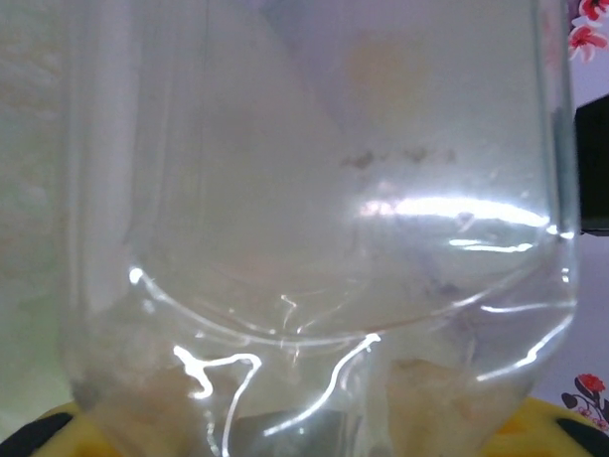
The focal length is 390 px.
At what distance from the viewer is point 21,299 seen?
0.695 feet

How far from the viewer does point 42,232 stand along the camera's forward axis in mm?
237

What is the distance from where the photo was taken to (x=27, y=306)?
213 mm

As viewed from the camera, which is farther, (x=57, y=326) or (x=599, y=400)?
(x=599, y=400)

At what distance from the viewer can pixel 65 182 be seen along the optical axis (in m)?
0.260

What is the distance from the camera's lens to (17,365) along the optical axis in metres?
0.197

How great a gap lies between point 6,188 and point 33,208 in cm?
1.8

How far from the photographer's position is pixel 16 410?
0.617ft

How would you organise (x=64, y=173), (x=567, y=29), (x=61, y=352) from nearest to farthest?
(x=61, y=352), (x=64, y=173), (x=567, y=29)

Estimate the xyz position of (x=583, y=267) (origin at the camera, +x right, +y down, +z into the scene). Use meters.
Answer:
(0.378, 0.053, 0.521)

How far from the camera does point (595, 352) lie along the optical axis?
529 millimetres

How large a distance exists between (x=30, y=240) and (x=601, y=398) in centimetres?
69.0

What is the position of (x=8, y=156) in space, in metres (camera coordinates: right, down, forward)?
(-0.187, -0.046, 0.246)

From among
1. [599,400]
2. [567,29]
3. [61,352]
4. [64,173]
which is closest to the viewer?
[61,352]

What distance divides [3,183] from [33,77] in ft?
0.324

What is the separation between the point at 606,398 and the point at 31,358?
0.671 metres

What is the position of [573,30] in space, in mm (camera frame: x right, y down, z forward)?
(342, -251, 490)

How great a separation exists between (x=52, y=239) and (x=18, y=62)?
14.6 centimetres

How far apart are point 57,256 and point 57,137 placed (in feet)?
0.308

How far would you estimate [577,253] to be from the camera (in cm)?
52.2

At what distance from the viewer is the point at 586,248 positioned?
51.5 cm

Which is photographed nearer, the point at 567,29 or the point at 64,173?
the point at 64,173
